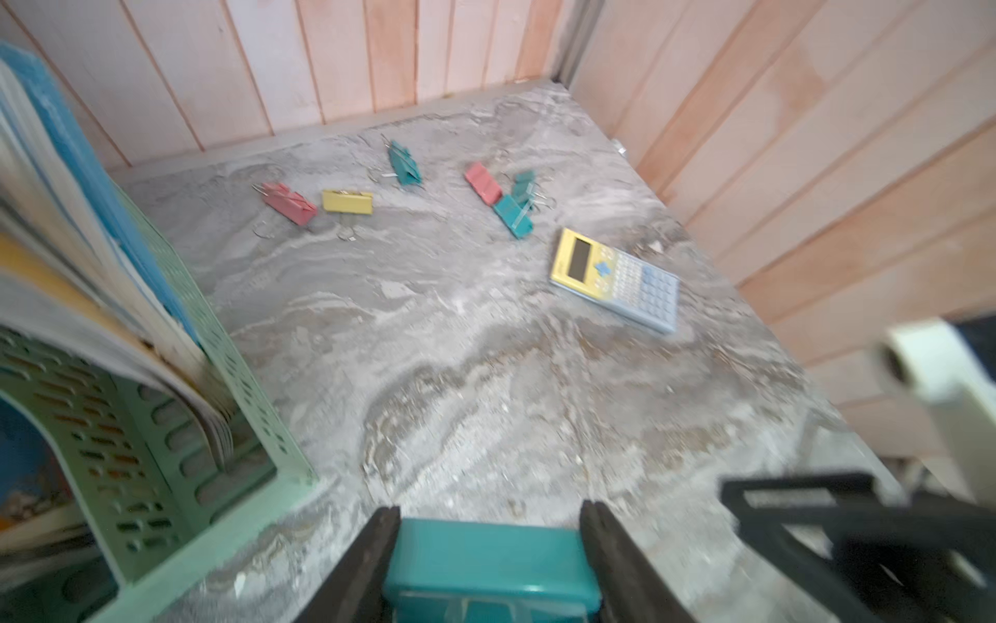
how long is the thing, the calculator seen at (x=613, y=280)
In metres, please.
0.17m
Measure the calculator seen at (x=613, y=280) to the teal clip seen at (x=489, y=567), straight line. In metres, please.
0.40m
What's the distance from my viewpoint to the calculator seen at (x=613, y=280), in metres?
0.42m
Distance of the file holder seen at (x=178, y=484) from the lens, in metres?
0.26m
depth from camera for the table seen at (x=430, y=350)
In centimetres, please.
35cm
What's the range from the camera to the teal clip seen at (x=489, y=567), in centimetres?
7cm
